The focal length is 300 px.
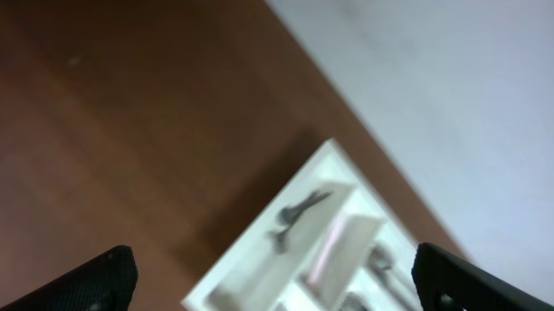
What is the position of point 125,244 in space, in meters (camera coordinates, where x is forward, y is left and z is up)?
(0.358, 0.186, -0.110)

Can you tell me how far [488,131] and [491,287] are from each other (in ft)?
1.883

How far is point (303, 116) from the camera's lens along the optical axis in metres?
0.573

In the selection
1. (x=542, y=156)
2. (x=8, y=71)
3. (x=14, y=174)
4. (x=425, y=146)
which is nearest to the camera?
(x=14, y=174)

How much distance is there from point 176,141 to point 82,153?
11.8 centimetres

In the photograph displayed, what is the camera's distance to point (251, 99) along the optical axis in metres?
0.522

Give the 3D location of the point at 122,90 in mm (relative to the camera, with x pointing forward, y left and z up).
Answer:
(414, 219, 92)

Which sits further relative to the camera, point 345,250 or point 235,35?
point 235,35

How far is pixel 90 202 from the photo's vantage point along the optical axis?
1.159ft

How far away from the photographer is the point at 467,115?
20.89 inches

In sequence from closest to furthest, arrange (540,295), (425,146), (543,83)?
(543,83) < (425,146) < (540,295)

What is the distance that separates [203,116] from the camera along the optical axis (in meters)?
0.465

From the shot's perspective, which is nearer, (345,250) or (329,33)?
(345,250)

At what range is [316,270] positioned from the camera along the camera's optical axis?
18.70 inches

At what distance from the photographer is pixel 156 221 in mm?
384

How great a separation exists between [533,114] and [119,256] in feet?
1.979

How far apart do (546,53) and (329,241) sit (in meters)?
0.425

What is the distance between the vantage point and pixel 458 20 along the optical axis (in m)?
0.458

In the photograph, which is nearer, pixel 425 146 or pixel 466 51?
pixel 466 51

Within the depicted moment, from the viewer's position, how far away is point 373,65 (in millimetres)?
586

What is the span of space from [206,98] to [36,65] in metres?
0.221

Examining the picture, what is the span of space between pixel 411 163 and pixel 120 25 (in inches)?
24.38

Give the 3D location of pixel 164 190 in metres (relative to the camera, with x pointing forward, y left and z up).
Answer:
(0.401, 0.154, -0.048)
